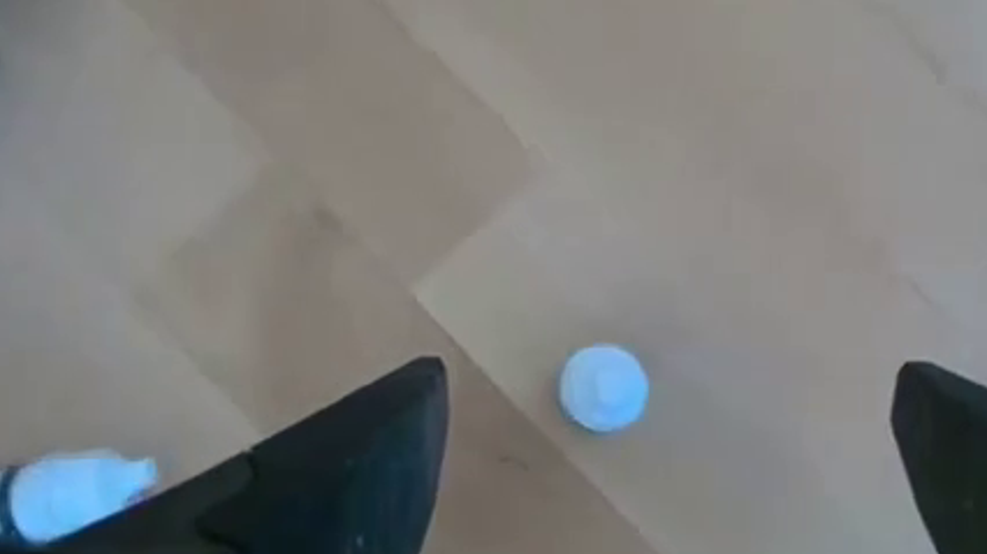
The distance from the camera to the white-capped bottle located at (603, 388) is 157mm.
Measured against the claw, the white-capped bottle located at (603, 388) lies left.
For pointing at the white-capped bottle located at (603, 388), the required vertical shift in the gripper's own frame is down.
